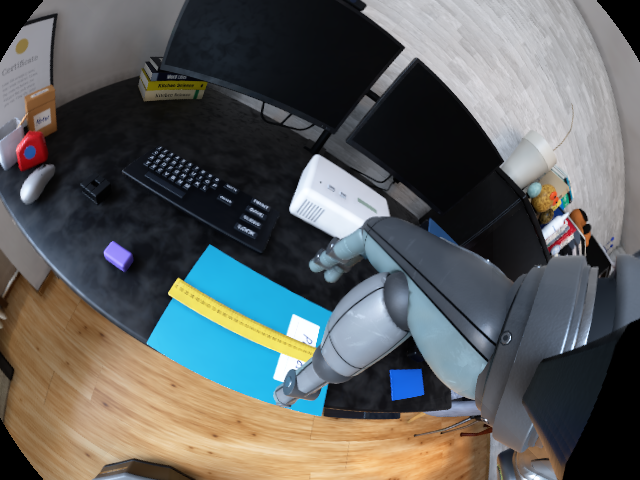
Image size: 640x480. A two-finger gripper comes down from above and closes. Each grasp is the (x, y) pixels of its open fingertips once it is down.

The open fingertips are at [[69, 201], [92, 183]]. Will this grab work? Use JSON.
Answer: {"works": false, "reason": "finger_hits_object"}

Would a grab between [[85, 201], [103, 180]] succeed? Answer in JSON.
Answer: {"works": true}

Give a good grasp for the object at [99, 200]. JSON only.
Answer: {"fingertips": [[80, 199], [113, 185]]}

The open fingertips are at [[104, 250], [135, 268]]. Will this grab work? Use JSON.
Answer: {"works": true}

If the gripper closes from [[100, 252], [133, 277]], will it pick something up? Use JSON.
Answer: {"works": true}

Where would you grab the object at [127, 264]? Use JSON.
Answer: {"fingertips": [[111, 271], [128, 247]]}

